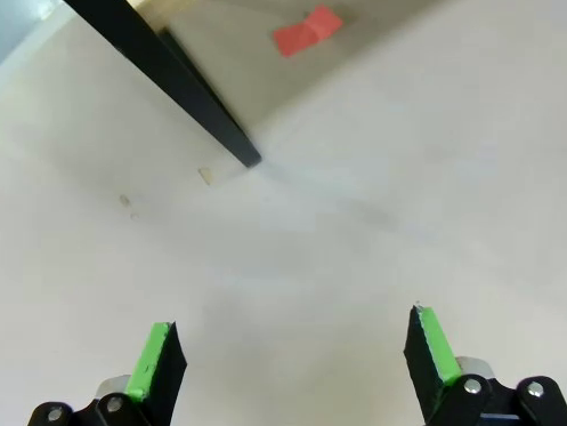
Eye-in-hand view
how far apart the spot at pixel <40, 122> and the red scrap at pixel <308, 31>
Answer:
8.6 in
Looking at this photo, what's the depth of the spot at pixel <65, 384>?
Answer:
10.0 in
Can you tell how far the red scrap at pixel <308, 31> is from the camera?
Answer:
10.3 in
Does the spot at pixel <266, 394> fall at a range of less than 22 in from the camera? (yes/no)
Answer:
yes
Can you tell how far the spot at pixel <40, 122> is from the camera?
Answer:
11.1 in
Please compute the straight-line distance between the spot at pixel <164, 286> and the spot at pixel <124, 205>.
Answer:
2.4 in
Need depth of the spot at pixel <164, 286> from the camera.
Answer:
10.0 in
